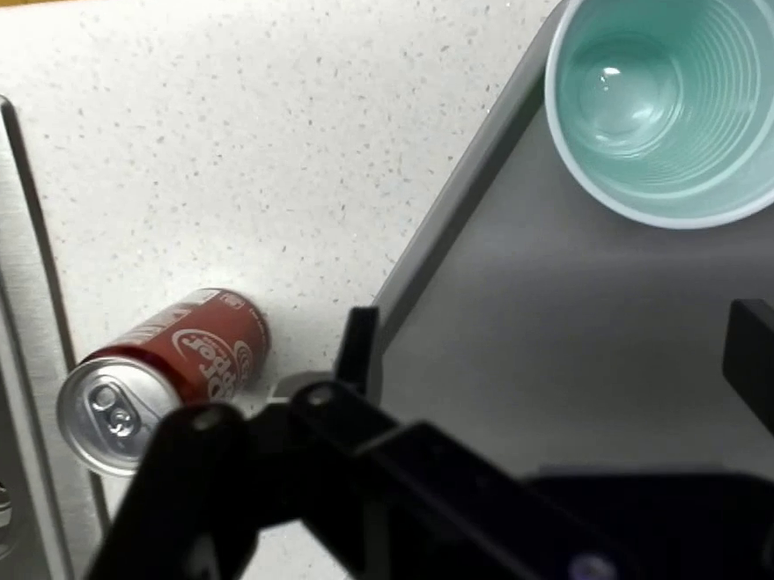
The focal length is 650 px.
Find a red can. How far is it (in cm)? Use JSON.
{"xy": [186, 358], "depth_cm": 28.0}
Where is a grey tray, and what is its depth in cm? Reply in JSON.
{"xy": [554, 304], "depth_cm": 34.5}
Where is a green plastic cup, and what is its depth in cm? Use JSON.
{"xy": [698, 72], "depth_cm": 28.7}
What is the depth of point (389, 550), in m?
0.101
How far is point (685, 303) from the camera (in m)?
0.340
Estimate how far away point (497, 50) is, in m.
0.321
